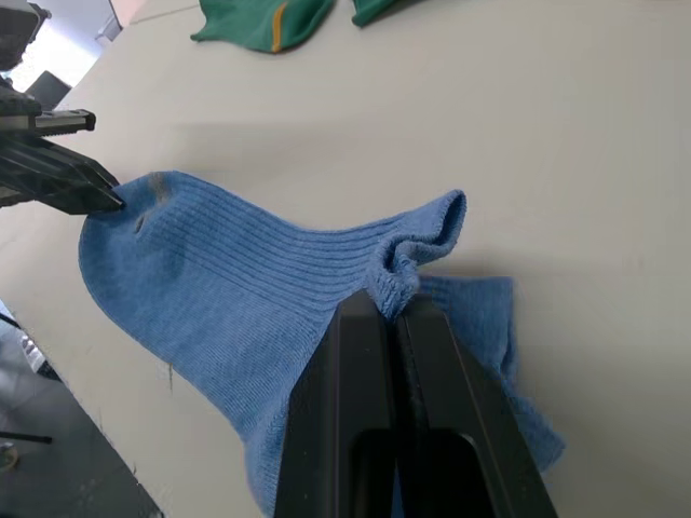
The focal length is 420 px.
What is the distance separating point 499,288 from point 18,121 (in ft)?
0.91

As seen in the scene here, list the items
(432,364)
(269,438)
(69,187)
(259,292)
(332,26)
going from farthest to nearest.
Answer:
(332,26), (69,187), (259,292), (269,438), (432,364)

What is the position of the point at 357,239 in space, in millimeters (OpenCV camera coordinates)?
(4, -5, 142)

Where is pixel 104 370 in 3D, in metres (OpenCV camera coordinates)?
(-0.131, 0.063, 0.226)

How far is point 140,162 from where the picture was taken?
0.35 m

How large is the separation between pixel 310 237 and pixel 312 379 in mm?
97

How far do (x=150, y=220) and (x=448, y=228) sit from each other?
6.52 inches

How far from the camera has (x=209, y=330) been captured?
15.9cm

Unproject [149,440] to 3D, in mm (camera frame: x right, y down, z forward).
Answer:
(-86, 82, 183)

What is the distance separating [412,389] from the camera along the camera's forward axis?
6.2 cm

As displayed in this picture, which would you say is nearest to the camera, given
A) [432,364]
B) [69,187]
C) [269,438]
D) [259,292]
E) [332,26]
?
[432,364]

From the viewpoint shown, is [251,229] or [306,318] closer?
[306,318]

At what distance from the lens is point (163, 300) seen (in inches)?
7.27

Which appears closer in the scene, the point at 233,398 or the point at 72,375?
the point at 233,398

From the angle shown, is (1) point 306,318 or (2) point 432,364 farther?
(1) point 306,318

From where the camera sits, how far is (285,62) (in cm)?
30.9

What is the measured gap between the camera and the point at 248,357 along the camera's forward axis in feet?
0.46

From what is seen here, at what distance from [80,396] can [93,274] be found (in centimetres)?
6.9

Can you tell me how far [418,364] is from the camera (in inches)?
2.53

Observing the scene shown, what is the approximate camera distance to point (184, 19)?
0.50 meters

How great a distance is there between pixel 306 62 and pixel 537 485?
0.961ft

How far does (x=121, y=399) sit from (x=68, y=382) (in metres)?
0.06

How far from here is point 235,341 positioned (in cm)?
14.6
